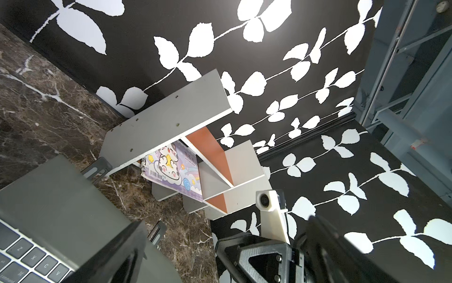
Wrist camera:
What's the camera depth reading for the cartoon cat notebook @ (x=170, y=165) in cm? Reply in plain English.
The cartoon cat notebook @ (x=170, y=165) sits about 46.1 centimeters away.
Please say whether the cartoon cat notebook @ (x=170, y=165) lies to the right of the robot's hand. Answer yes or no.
no
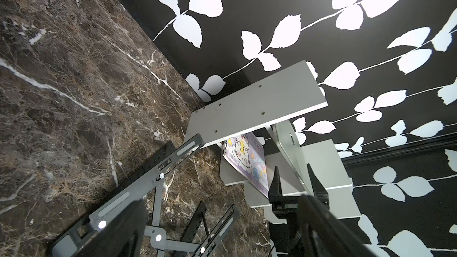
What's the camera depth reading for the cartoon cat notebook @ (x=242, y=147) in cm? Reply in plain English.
The cartoon cat notebook @ (x=242, y=147) sits about 51.1 centimeters away.
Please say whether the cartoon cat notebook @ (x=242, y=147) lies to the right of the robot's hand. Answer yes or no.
yes
